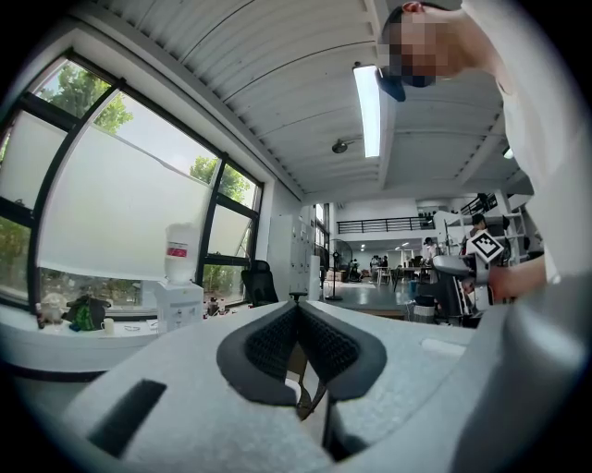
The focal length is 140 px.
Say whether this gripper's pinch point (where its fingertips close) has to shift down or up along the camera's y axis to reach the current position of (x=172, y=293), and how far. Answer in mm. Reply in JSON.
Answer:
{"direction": "down", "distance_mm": 364}

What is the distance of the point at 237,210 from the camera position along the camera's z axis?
208.9cm

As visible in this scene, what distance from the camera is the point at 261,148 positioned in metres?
2.021

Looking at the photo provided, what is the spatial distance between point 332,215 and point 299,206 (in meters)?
2.885

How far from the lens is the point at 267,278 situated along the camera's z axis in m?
1.844

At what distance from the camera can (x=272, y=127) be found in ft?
5.631

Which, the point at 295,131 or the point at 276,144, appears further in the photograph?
the point at 276,144

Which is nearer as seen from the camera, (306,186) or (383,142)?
(383,142)

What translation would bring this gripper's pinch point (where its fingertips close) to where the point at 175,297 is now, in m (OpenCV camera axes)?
(-0.850, 0.396, 0.631)

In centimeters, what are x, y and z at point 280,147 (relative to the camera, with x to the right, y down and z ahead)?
(-25.8, -143.8, 212.0)

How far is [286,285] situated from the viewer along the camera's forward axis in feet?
6.535

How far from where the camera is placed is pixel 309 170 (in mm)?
2706

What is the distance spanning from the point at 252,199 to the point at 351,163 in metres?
1.983

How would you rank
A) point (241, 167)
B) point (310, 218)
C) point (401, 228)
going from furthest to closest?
point (401, 228) → point (310, 218) → point (241, 167)

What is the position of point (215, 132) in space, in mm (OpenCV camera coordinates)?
(-1049, -1302, 1425)

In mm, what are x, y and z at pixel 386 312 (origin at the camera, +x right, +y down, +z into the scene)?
(1654, 1475, 2097)

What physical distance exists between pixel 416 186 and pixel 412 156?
94.6cm

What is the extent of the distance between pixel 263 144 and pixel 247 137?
14.91 inches

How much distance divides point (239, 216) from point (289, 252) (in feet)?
3.388

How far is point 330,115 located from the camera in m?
1.465

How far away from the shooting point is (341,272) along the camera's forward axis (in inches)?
238.13

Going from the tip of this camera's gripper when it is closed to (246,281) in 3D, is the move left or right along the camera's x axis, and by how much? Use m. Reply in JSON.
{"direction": "left", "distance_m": 0.585}

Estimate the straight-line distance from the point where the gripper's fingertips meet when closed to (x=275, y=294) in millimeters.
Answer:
1875

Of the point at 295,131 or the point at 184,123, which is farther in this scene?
the point at 295,131

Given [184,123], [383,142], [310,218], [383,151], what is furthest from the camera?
[310,218]

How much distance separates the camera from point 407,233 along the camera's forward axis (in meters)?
4.846

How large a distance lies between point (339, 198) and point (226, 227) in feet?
8.510
